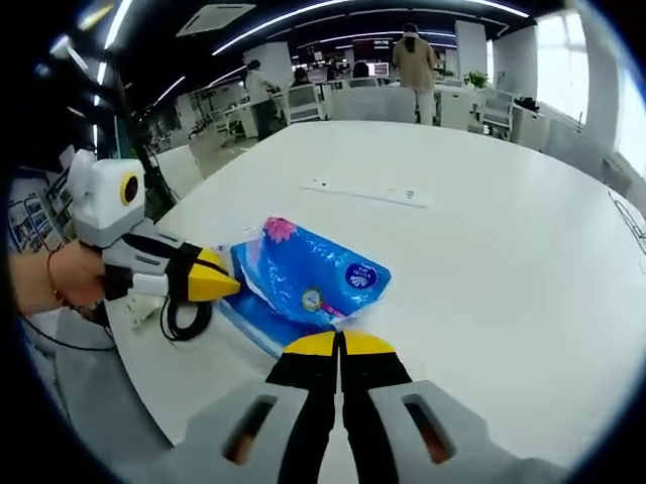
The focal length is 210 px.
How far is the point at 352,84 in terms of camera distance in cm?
221.4

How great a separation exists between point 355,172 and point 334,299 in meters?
0.418

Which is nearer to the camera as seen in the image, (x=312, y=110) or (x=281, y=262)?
(x=281, y=262)

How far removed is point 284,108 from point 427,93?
2.031m

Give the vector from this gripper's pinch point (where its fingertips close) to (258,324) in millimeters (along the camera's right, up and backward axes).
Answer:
(-74, -19, -30)

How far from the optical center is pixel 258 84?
109.59 inches

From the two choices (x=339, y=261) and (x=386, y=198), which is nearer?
(x=339, y=261)

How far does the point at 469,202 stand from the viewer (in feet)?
1.223

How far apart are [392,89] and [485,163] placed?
0.672 m

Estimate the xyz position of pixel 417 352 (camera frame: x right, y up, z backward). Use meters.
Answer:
(0.094, -0.134, -0.203)

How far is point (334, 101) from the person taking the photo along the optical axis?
995mm

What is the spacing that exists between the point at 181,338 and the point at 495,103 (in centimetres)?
344.2

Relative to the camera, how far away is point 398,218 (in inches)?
14.51

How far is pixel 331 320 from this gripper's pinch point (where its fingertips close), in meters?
0.018

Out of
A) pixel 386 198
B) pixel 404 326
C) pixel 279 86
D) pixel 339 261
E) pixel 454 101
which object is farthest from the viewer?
pixel 279 86

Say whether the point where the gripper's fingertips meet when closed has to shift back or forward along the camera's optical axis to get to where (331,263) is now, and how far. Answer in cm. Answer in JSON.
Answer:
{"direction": "forward", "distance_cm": 3.0}

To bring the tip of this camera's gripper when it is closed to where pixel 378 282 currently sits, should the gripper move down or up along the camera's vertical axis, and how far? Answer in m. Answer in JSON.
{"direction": "up", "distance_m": 0.023}

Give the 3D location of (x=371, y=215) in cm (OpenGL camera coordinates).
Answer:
(6.8, 3.6, -38.7)

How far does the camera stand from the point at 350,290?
0.145 metres

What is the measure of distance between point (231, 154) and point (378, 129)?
3384 millimetres

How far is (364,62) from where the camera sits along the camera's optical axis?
2358mm

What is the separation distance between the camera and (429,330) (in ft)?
0.720

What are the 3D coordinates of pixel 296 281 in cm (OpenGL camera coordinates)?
(-3.1, -3.8, -16.6)

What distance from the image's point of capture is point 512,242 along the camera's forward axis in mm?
281

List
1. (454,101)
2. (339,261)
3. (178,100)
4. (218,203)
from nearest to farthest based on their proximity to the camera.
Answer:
(339,261) → (218,203) → (454,101) → (178,100)

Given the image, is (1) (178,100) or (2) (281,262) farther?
(1) (178,100)

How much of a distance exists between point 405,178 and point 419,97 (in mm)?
2339
